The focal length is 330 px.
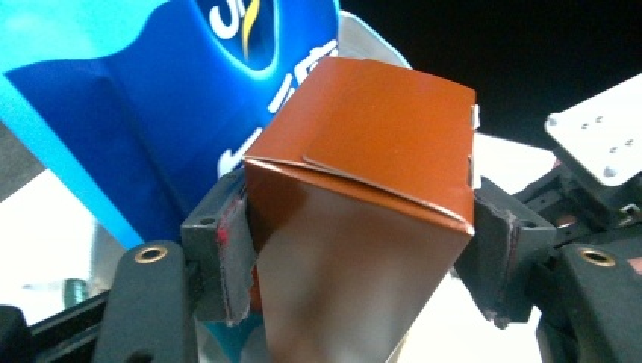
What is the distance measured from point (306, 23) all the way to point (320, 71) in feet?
0.248

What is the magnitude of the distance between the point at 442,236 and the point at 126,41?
0.085 m

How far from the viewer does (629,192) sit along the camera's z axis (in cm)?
17.8

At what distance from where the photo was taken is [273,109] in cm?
14.0

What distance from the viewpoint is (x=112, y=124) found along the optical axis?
3.01 inches

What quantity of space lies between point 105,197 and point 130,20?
43mm

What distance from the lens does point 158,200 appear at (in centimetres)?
9.6

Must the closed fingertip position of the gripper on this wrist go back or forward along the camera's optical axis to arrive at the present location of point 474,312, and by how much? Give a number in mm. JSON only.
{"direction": "forward", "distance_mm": 96}

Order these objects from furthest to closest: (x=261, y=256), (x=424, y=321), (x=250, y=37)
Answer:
(x=424, y=321), (x=250, y=37), (x=261, y=256)

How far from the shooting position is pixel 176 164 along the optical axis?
0.096m

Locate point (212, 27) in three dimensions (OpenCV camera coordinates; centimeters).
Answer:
(-3.4, -4.9, 10.4)

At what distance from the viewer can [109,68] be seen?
0.241ft

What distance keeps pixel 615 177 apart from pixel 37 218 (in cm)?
43.3

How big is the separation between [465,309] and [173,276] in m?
0.202

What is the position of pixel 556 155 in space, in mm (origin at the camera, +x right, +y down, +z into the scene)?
(148, -16, 203)

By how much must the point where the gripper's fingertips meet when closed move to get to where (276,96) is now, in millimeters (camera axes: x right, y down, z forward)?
(-30, -44, 30)

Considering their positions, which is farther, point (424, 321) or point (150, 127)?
point (424, 321)

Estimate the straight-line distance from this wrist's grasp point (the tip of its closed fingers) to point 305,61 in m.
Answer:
0.090

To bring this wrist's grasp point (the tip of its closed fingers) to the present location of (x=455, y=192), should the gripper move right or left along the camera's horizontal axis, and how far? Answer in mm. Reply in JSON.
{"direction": "right", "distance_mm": 19}

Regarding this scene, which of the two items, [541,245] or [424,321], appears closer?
[541,245]

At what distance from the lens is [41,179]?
0.330m

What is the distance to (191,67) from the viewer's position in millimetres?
96

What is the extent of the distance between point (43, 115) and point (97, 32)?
0.021 m

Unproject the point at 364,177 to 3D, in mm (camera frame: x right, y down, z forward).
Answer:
(10, -1, 72)

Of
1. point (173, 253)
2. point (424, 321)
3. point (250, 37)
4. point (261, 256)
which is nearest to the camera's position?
point (173, 253)

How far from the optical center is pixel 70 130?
6.9 cm
